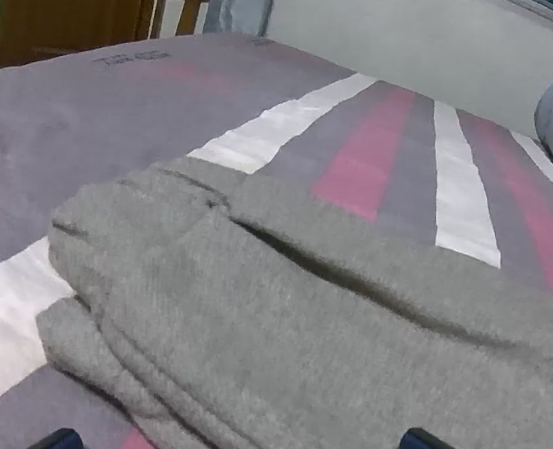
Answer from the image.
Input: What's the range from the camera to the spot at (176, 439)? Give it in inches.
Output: 5.2 in, roughly.
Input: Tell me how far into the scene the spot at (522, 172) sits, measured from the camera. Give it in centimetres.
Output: I'd estimate 65.8 cm.
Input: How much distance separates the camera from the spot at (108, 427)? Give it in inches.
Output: That's 5.5 in.
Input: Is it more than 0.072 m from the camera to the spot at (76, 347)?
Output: yes
